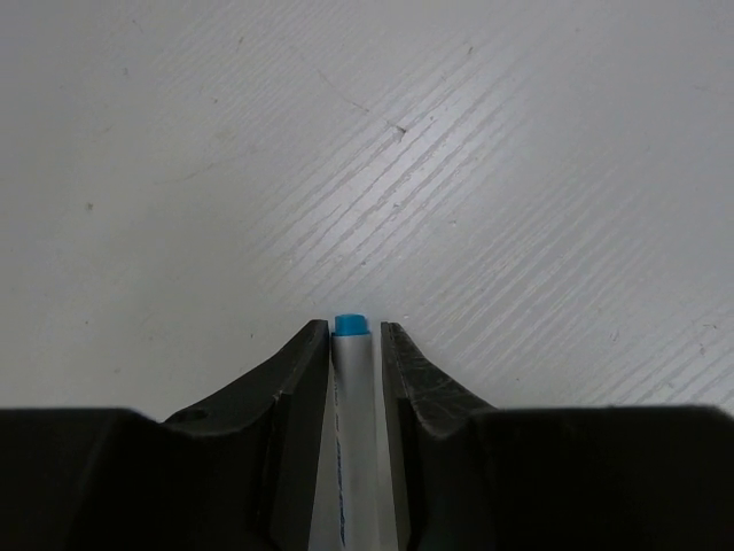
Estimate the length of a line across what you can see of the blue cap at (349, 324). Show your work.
True span ~ 1.0 cm
Opposite edges: (335, 324), (367, 324)
Span in the image = 367 - 335 = 32 px
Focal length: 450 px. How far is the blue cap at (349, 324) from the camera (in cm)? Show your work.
Depth = focal length * true span / span in the image = 450 * 1.0 / 32 = 14.1 cm
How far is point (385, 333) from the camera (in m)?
0.13
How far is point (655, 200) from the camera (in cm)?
14.0
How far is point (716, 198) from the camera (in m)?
0.14
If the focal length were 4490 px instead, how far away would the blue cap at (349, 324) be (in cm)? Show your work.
Depth = focal length * true span / span in the image = 4490 * 1.0 / 32 = 140.3 cm
